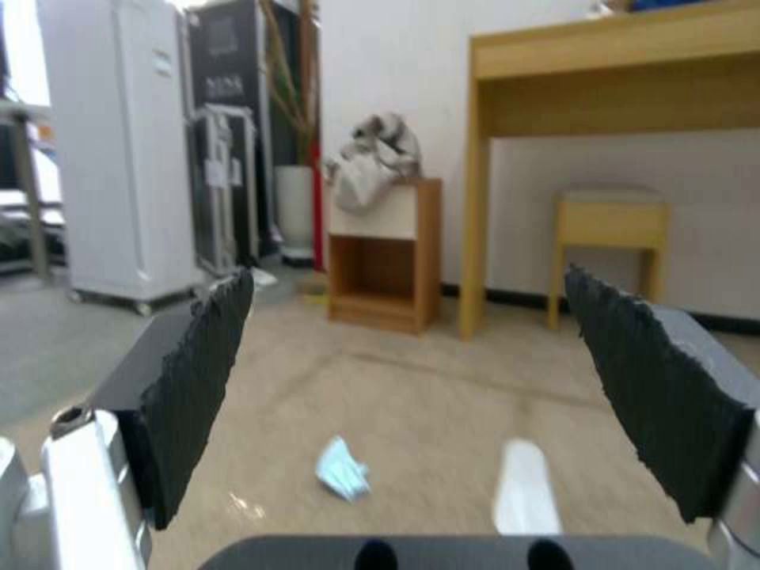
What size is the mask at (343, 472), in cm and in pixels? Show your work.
Physical size ≈ 11.7 cm
Endpoints: (322, 450), (364, 493)
Apparent size = √((364 − 322)² + (493 − 450)²) = 60 px
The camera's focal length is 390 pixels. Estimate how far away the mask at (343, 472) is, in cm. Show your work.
Distance = focal length × physical size / apparent size = 390 × 11.7 / 60 = 76.0 cm
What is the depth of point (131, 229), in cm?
160.3
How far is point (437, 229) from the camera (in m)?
1.58
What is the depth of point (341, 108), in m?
1.99
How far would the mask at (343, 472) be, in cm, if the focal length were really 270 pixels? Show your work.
Distance = focal length × physical size / apparent size = 270 × 11.7 / 60 = 52.6 cm
